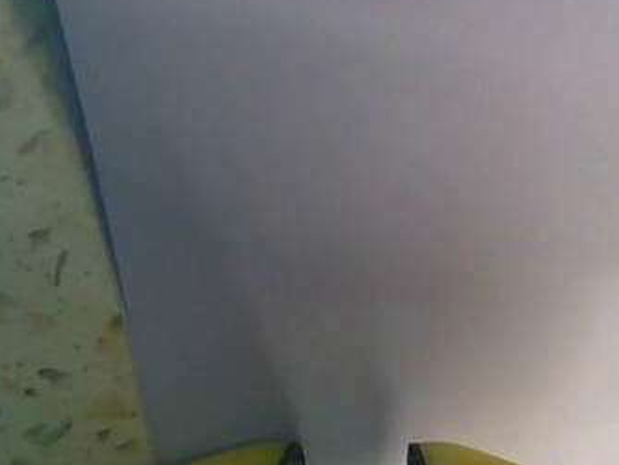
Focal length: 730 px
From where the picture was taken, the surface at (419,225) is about 9 centimeters away.
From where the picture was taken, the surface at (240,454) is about 8 centimeters away.
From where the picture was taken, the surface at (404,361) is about 10 centimeters away.
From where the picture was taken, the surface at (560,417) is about 12 centimeters away.
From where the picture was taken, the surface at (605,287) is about 12 centimeters away.
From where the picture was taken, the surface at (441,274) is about 10 centimeters away.
